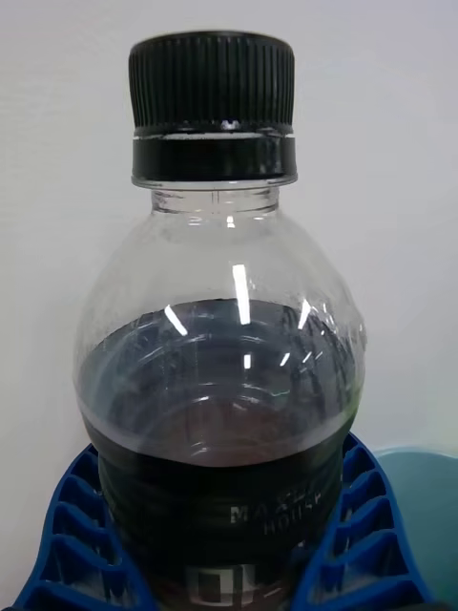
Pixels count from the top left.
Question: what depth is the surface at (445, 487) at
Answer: About 32.0 centimeters

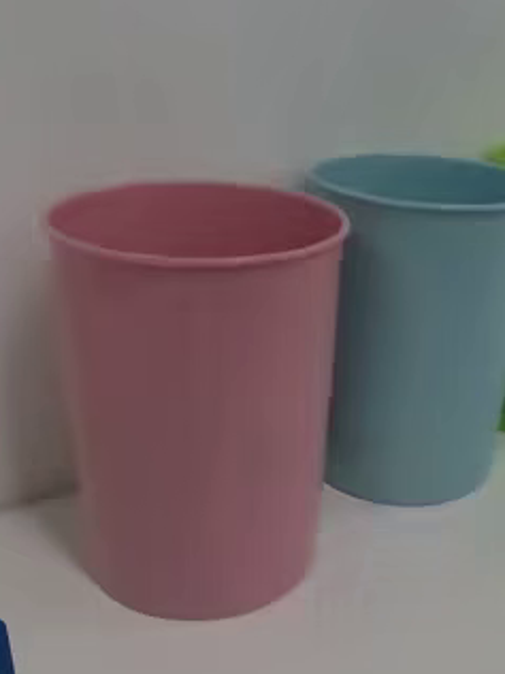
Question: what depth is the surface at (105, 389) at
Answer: About 44.2 centimeters

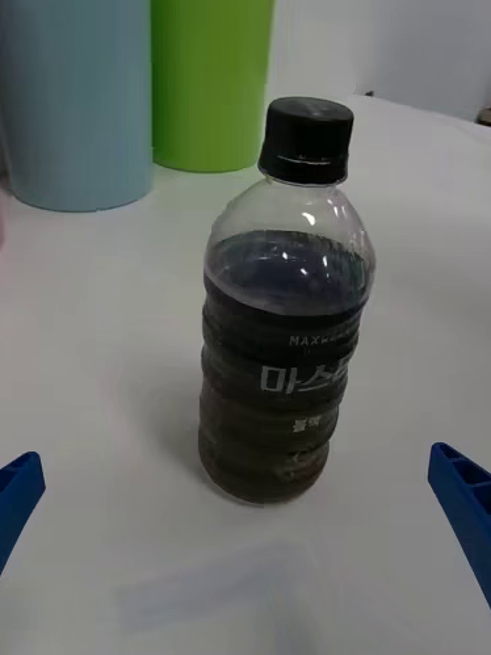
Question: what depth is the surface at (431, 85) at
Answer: About 114.0 centimeters

